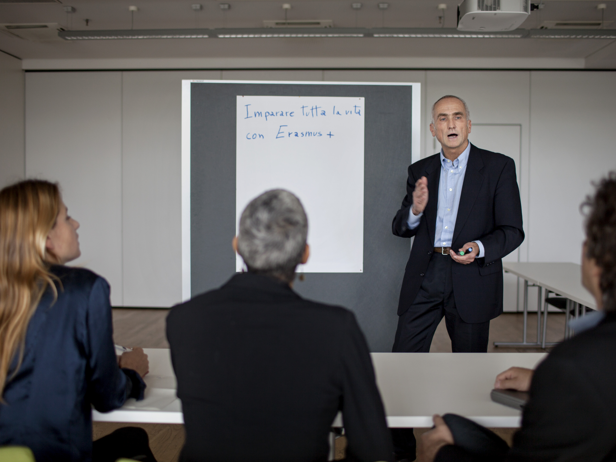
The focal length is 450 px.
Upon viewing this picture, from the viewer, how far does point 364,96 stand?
255cm

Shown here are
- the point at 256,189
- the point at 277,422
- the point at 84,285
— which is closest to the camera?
the point at 277,422

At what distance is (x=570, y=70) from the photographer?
18.2 feet

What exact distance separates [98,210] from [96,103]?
54.7 inches

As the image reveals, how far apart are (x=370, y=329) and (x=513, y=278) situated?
12.8 feet

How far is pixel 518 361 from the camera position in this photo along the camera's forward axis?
1629mm

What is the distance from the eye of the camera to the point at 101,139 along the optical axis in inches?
234

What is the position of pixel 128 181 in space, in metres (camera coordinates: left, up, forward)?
(2.36, 0.66, 5.94)

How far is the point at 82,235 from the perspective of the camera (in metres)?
6.06

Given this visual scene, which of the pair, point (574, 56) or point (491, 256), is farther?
point (574, 56)

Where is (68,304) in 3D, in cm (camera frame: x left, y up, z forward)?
(60, -18, 113)

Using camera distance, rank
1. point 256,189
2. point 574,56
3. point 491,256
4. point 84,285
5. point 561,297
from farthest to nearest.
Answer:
point 574,56
point 561,297
point 256,189
point 491,256
point 84,285

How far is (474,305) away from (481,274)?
0.50 feet

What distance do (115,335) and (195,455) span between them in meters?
4.33

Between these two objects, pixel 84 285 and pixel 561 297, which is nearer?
pixel 84 285

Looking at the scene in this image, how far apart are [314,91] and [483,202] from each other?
3.69 feet

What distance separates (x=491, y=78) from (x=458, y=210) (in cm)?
418

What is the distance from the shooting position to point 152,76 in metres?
5.80

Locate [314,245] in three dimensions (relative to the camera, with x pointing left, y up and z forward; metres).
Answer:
(-0.04, -0.09, 2.58)

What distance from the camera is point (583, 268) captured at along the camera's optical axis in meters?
0.92

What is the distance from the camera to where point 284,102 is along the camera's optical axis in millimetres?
2552

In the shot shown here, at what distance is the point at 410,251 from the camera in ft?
8.34

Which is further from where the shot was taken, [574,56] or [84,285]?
[574,56]
